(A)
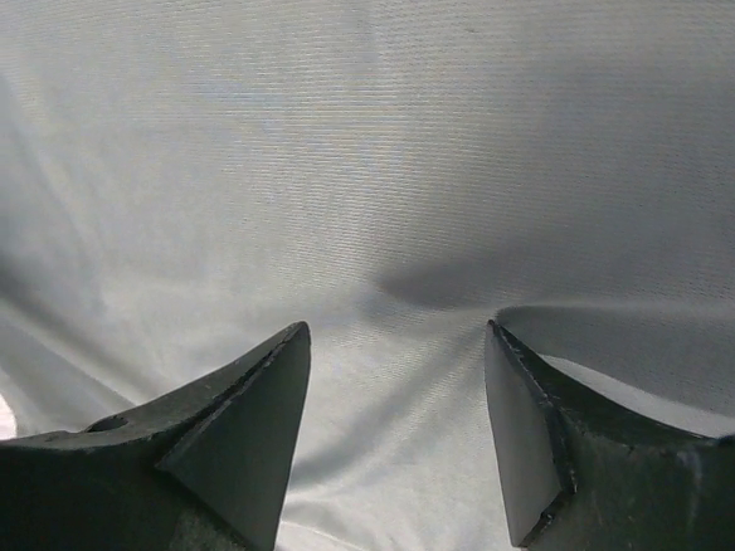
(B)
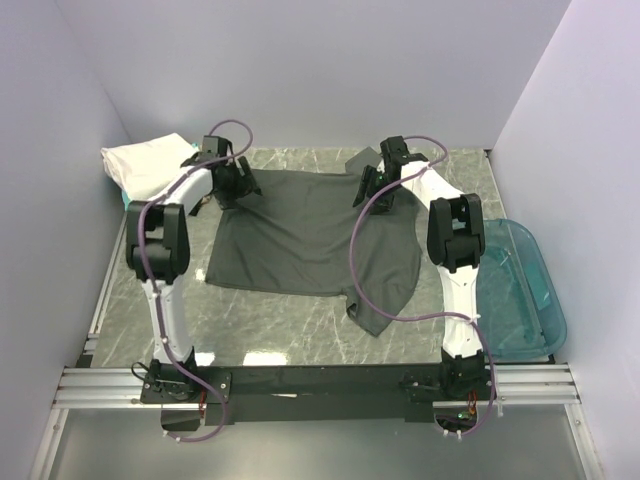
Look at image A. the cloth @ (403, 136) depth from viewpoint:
131 mm
